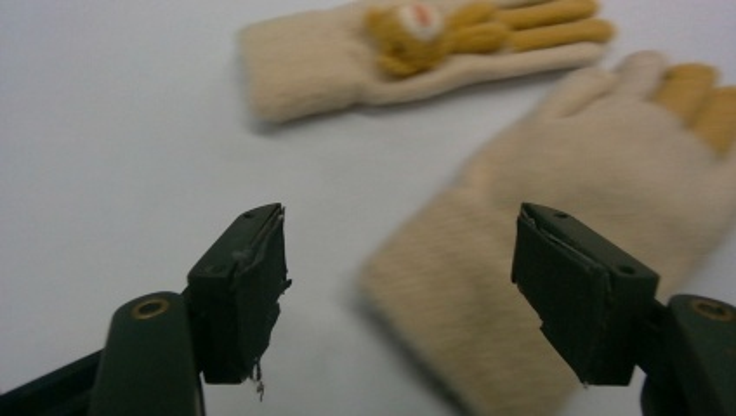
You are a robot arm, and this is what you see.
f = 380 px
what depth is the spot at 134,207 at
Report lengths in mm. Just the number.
170
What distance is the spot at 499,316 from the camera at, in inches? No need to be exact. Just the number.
5
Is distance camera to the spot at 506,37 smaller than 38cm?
Yes.
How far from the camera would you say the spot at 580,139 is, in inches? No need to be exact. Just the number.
6
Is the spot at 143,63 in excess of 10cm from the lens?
Yes.
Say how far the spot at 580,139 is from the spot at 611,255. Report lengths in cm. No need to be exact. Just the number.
10
